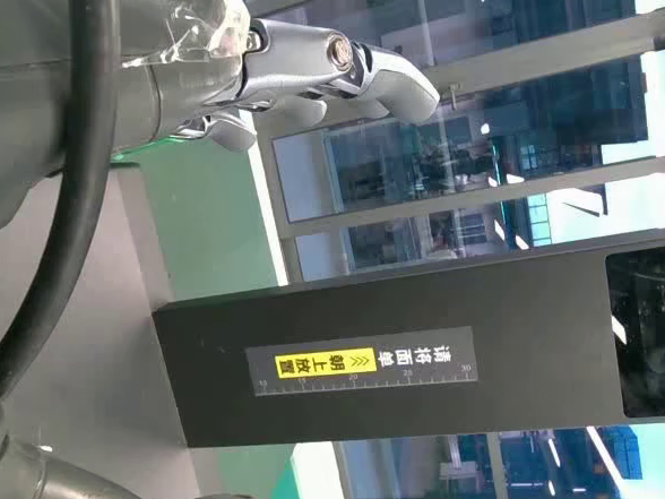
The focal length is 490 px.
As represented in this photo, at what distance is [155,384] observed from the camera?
47.7 centimetres

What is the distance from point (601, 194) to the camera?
2.312 meters

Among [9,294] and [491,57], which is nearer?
[9,294]

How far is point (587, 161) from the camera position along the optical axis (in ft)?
7.543

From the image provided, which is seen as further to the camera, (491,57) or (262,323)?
(491,57)

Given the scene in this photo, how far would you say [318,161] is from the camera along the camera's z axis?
2.692 meters

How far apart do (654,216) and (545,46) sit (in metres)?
0.909

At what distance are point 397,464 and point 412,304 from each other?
9.371ft

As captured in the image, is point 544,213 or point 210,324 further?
point 544,213

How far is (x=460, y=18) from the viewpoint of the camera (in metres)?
2.321

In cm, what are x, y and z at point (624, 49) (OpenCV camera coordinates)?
(125.1, -85.7, 214.6)

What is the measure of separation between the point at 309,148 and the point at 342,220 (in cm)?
42.9

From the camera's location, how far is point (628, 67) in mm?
2171

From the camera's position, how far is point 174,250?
0.560 meters

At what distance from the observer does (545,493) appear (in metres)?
2.779

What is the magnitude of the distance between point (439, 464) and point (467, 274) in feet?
9.258

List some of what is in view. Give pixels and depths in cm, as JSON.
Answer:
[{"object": "post", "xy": [387, 361], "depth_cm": 43.9}]

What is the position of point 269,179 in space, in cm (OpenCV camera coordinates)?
(-36.0, -39.8, 278.6)
